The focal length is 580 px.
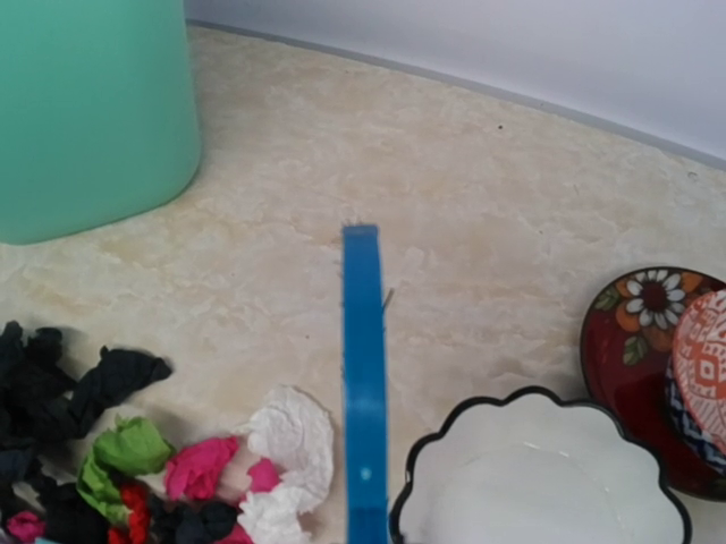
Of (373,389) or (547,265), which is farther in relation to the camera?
(547,265)

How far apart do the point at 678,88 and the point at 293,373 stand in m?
0.41

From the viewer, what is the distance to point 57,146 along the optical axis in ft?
1.04

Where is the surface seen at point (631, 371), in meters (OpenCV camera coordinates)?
(0.167, 0.060, 0.330)

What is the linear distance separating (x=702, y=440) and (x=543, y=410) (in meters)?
0.08

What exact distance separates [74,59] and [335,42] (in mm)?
323

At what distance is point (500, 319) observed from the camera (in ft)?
1.18

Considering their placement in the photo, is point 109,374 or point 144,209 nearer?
point 109,374

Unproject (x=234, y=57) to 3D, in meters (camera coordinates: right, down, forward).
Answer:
(-0.116, -0.204, 0.523)

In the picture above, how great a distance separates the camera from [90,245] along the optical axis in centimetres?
38.1

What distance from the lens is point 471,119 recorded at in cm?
47.7

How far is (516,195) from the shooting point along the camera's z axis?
42.4 cm

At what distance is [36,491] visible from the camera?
0.834ft

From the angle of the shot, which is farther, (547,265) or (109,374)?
(547,265)

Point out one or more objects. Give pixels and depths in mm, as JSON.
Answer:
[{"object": "red flowered bowl", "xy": [635, 329], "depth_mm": 348}, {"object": "brush", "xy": [365, 385], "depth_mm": 101}]

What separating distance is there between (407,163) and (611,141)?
0.19 m

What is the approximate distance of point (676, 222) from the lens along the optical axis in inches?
16.40

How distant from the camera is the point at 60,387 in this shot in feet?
0.99
